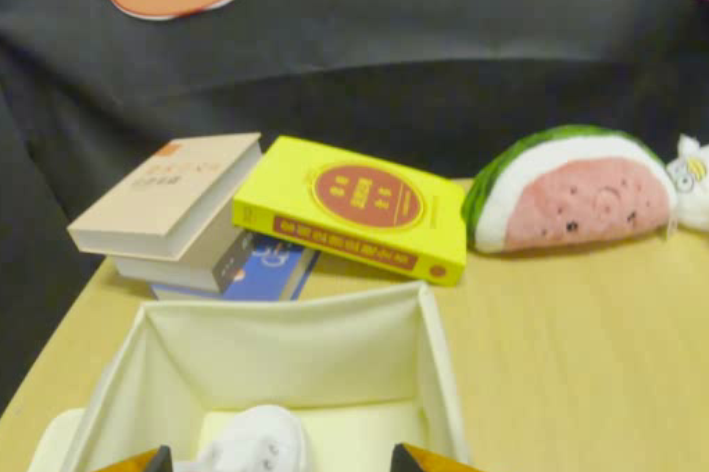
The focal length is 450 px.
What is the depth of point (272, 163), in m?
0.54
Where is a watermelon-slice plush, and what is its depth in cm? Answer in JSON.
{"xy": [577, 186], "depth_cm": 42.7}
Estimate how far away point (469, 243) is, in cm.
52.7
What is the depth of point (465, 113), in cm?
68.2
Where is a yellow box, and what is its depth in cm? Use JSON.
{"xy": [325, 197], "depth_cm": 50.1}
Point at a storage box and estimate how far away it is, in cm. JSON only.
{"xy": [337, 357], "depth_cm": 31.3}
